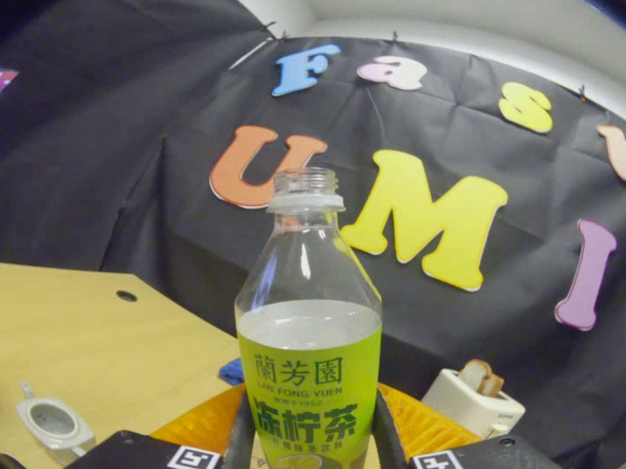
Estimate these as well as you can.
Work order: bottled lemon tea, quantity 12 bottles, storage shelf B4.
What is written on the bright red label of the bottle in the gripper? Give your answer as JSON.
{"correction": "The label is yellow-green, not red", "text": "蘭芳園, LAN FONG YUEN, and larger Chinese characters below"}
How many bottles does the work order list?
12 bottles
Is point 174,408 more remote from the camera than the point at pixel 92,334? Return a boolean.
False
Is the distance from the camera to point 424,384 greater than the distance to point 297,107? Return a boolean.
False
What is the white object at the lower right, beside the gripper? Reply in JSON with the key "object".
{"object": "a white toaster with slices of bread in it"}
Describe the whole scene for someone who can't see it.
A gripper with orange fingers holds an uncapped clear plastic bottle with a yellow-green label. Behind it is a light wood surface with a small white pot on the left and a white toaster holding bread on the right. Black sheeting covers the background, with large colourful letters fixed to it.
